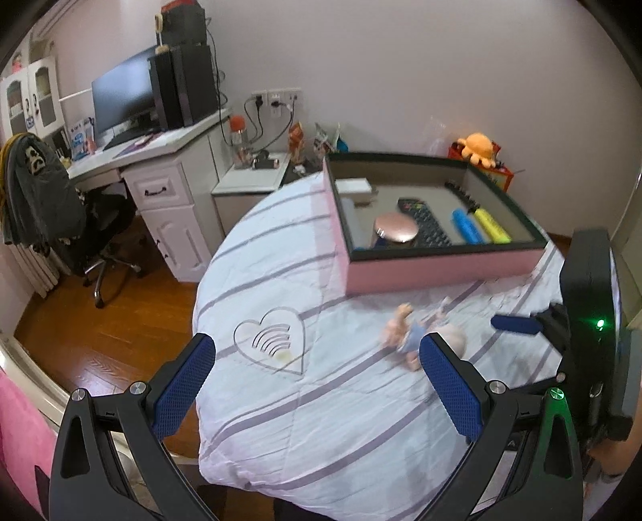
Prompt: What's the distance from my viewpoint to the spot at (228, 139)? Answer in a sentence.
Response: The spot at (228, 139) is at a depth of 1004 mm.

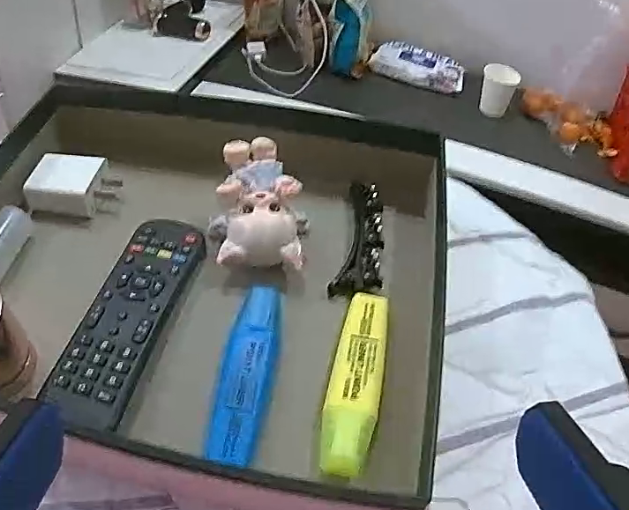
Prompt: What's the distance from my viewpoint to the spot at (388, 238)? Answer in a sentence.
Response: The spot at (388, 238) is at a depth of 345 mm.

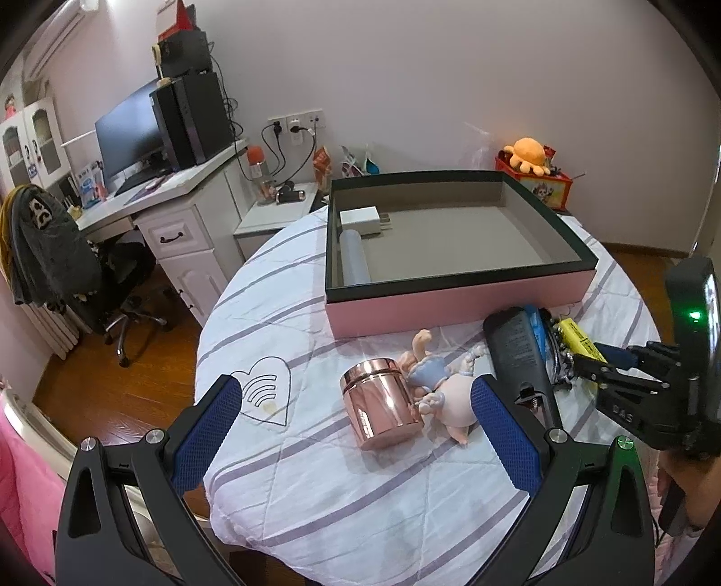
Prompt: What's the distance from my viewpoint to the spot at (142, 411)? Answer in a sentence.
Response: The spot at (142, 411) is at a depth of 918 mm.

